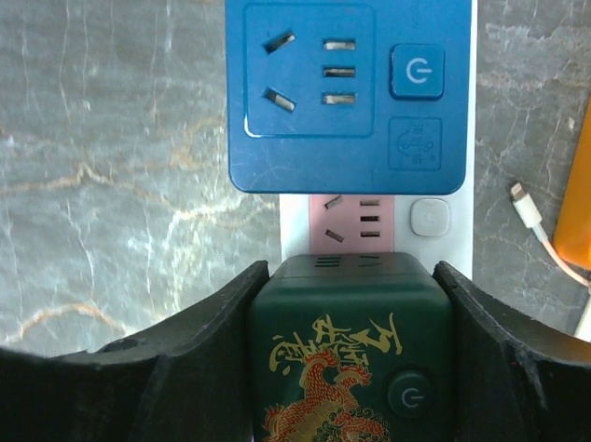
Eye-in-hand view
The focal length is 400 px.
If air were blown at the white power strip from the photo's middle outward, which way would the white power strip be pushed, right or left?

right

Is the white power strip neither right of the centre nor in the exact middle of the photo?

no

